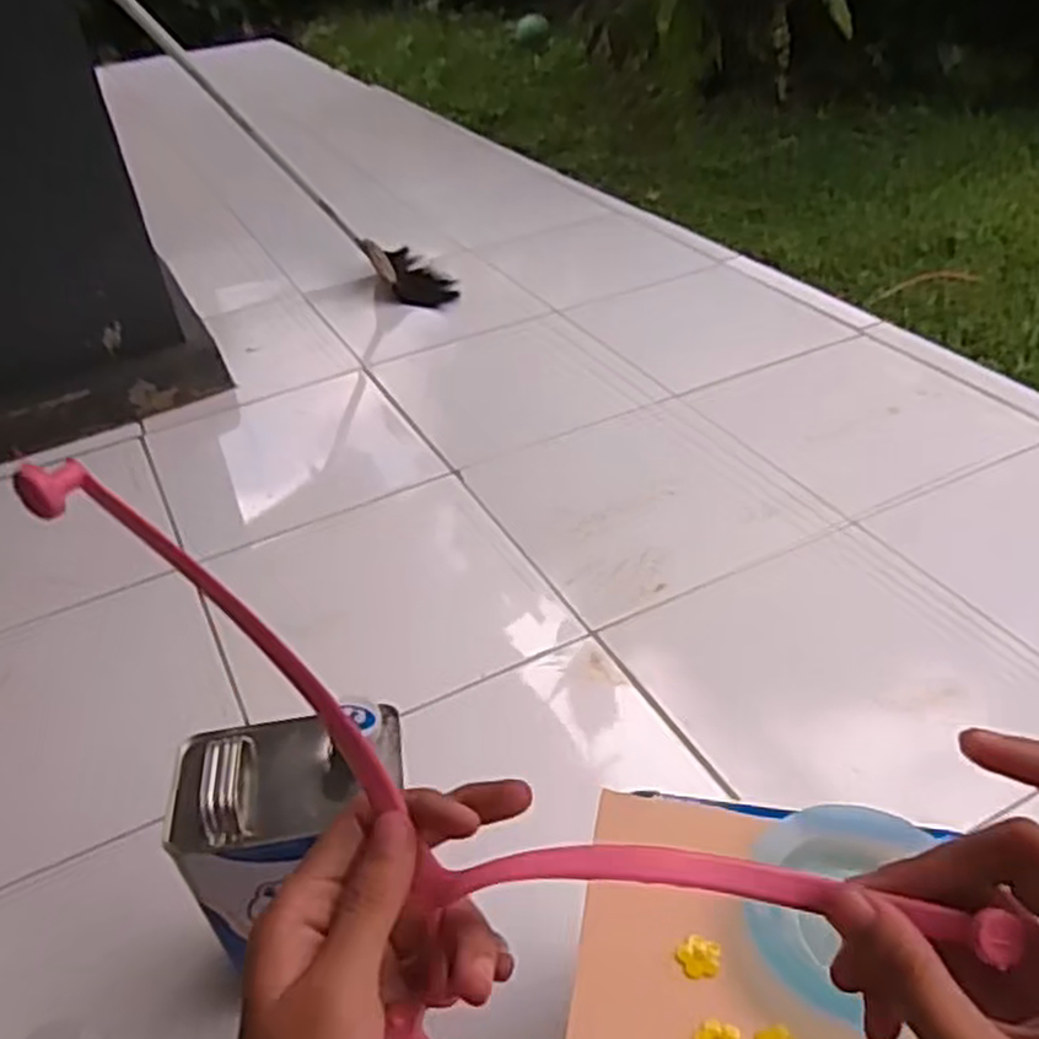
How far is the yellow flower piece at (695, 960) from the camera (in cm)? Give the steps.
Endpoints: (674, 957), (721, 957)
Physical span ≈ 2.7 cm
Span in pixels = 721 − 674 = 47 px
Focal length ≈ 900 px
Distance = focal length × physical span / span in pixels = 900 × 2.7 / 47 = 51.7 cm
